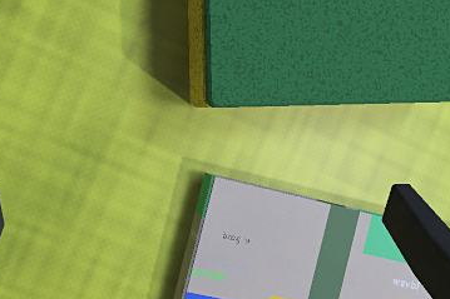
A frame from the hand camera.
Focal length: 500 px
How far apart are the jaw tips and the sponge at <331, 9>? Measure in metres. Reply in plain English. Looks like 0.103 m.
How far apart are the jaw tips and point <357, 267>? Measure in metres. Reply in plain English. Looks like 0.124 m.
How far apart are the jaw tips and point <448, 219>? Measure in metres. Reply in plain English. Looks like 0.166 m.
